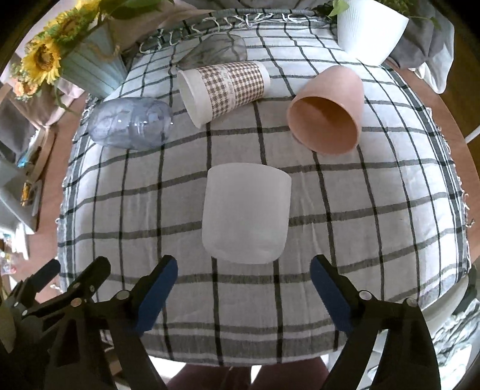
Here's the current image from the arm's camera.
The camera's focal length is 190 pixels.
**Would a 2 inches slot accommodate the frosted white cup located at (x=247, y=198) widthwise?**
No

**Order the checked cloth located at (x=382, y=209) and the frosted white cup located at (x=247, y=198) by distance to the camera: which is closest?**
The frosted white cup

